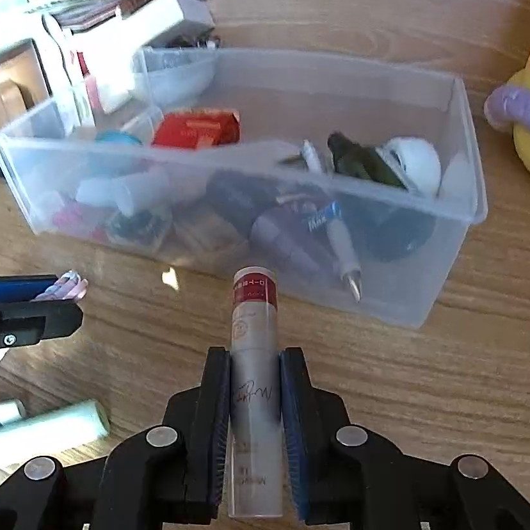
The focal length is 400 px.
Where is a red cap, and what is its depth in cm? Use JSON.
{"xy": [255, 287], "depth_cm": 13.6}
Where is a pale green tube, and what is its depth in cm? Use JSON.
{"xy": [14, 441], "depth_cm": 13.0}
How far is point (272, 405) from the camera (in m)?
0.104
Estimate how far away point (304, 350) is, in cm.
17.3
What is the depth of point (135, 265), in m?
0.220
